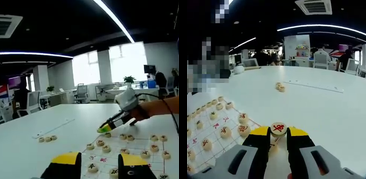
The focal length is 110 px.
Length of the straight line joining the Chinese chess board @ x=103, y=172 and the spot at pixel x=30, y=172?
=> 0.7 ft
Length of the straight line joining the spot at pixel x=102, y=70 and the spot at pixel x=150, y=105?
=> 16.0 ft
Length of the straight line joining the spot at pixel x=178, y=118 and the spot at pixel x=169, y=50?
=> 13.2 ft
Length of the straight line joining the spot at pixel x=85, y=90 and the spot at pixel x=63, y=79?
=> 7.7 ft
